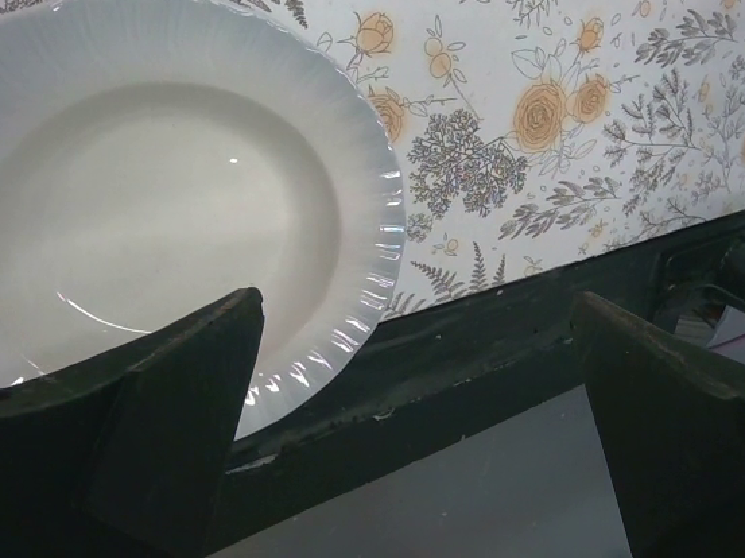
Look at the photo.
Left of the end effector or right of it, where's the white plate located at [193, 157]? left
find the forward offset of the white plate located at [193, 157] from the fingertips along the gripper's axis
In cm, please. Estimated 8.2 cm.
